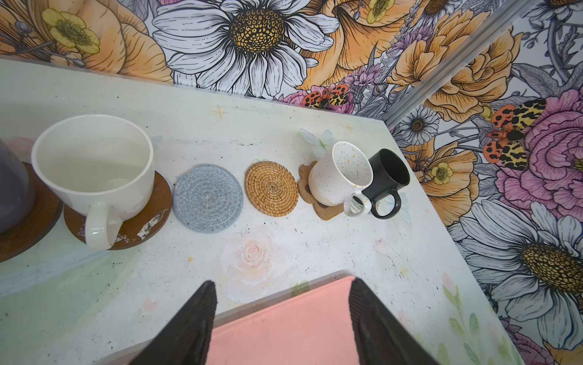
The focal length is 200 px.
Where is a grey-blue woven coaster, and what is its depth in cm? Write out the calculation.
Pixel: (207, 199)
Endpoints: (178, 219), (236, 180)
Apparent span = √((236 − 178)² + (219 − 180)²) = 70 px
True span ≈ 10.4 cm
Depth = focal length × true span / apparent span = 200 × 10.4 / 70 = 29.7 cm
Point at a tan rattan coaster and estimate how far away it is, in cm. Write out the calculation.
Pixel: (270, 183)
Endpoints: (271, 161), (271, 215)
Apparent span = 215 − 161 = 54 px
True span ≈ 10.3 cm
Depth = focal length × true span / apparent span = 200 × 10.3 / 54 = 38.1 cm
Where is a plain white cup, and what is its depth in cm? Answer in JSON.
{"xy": [94, 152], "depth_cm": 22.2}
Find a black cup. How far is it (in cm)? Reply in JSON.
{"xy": [387, 179], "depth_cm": 39.1}
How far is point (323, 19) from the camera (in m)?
0.403
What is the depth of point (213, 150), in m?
0.369
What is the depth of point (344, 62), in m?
0.506
